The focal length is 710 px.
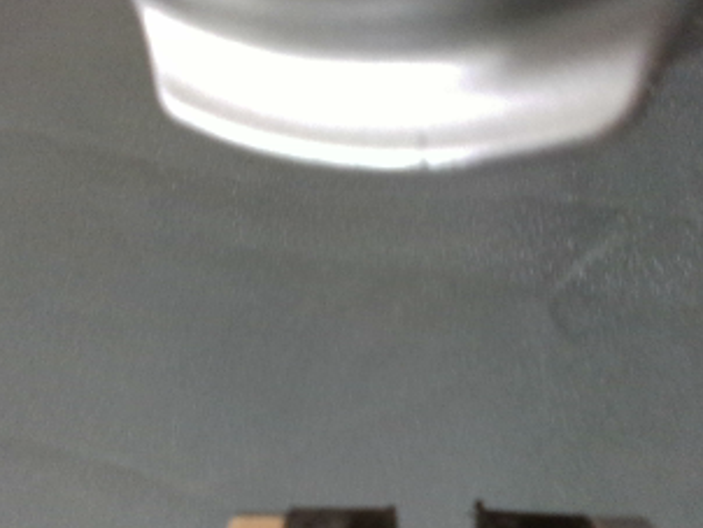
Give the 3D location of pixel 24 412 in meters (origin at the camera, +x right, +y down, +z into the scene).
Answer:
(-0.141, 0.064, 0.310)

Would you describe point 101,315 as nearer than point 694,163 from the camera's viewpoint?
No

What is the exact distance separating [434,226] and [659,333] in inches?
3.78

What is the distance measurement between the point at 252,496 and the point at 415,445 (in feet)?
0.22

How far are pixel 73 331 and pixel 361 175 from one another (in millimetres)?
148

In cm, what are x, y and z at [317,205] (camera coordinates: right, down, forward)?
(-1.5, -2.7, 32.4)

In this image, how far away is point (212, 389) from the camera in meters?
0.30

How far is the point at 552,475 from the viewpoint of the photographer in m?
0.24

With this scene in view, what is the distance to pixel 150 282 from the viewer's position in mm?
326

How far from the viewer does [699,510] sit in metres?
0.23

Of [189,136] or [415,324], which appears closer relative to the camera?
[415,324]

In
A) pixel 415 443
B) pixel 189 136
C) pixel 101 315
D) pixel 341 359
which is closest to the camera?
pixel 415 443

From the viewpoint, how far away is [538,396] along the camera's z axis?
0.834 feet

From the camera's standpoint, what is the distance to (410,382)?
272 mm

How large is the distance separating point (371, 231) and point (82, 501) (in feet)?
0.53

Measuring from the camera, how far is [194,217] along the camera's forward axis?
0.34m

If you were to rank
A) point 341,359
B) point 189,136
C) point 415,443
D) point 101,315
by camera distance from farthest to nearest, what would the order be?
point 189,136, point 101,315, point 341,359, point 415,443

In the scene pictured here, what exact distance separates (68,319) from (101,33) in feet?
0.56

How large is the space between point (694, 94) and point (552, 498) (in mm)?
173

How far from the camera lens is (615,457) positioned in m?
0.24

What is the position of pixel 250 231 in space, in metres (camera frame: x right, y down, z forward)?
(-0.047, -0.015, 0.328)

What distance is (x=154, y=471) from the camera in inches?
11.36
